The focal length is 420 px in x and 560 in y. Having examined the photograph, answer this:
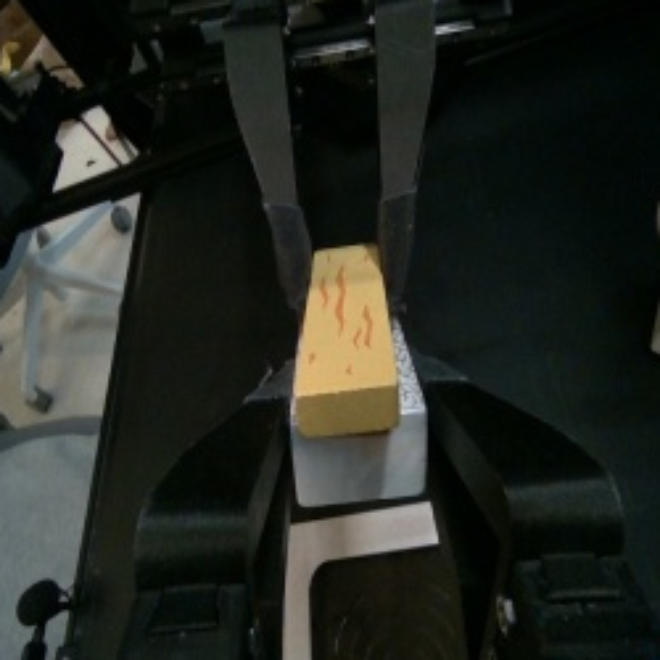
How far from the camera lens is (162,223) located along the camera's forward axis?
50.0 centimetres

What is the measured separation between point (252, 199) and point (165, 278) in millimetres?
117

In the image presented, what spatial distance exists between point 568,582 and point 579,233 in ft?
1.092

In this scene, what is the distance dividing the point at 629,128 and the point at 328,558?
0.384 meters

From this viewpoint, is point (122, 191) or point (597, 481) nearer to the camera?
point (597, 481)

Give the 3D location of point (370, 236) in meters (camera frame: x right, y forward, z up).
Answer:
(0.039, 0.399, 0.067)

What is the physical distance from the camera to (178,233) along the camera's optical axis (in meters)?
0.484

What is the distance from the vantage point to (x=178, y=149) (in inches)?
20.29

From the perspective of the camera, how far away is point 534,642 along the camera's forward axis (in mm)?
67

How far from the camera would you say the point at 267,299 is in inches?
15.97

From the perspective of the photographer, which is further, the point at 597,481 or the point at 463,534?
the point at 463,534

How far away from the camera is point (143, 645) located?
0.065m

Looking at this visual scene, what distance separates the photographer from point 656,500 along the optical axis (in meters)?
0.254

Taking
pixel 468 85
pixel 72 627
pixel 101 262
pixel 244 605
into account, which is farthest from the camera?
pixel 101 262

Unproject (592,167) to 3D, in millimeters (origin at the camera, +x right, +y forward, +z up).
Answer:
(234, 365, 109)

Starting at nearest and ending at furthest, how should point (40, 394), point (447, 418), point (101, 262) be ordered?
point (447, 418)
point (40, 394)
point (101, 262)

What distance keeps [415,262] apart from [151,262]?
301 mm

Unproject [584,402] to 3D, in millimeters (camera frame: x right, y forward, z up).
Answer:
(179, 288, -38)

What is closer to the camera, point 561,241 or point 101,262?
point 561,241

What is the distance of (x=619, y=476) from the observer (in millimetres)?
264

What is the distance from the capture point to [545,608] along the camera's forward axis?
0.219 feet

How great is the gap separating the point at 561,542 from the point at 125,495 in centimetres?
37.9

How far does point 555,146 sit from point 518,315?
148 mm
